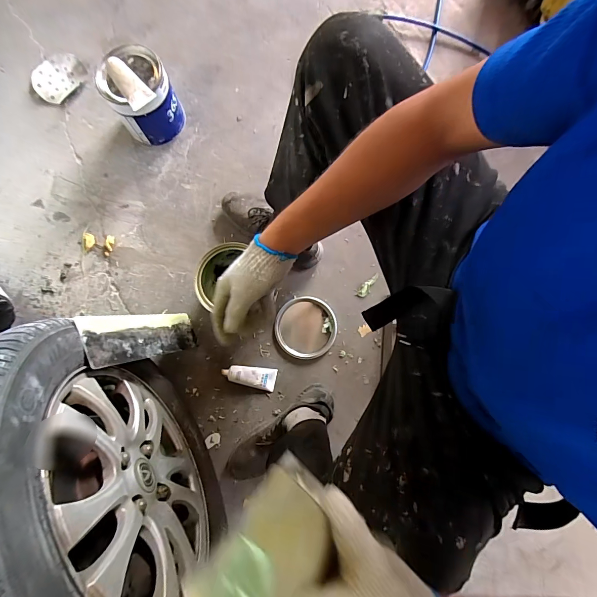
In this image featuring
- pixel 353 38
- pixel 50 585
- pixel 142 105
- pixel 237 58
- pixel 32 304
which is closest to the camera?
pixel 50 585

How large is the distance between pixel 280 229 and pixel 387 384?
23.5cm

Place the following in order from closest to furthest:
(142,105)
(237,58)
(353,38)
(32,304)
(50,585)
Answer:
(50,585) → (353,38) → (142,105) → (32,304) → (237,58)

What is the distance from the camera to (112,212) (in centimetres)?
85.5

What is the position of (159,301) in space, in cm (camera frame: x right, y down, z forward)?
(-34.4, 0.8, 82.3)

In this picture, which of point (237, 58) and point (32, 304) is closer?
point (32, 304)

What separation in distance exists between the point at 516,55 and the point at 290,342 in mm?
833

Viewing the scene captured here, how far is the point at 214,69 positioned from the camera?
0.91 m

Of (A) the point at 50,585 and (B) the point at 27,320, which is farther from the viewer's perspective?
(B) the point at 27,320

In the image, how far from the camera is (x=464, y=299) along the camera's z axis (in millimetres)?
356

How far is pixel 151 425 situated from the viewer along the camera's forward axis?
0.61 metres

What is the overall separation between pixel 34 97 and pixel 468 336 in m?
1.23

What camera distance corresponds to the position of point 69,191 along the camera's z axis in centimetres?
86.6

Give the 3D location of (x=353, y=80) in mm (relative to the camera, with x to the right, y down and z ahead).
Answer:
(64, -254, 388)

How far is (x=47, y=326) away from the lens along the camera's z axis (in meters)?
0.47

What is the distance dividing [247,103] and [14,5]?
0.79 m

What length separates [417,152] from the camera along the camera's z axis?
12.95 inches

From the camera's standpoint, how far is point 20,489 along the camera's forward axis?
30.7 cm

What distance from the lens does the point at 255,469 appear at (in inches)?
27.77

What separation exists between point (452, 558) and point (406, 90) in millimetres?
515

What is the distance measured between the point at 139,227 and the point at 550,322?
0.87 meters

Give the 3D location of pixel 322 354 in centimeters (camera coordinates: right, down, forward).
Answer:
(5.7, 13.6, 80.1)

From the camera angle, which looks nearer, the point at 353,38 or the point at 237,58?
the point at 353,38
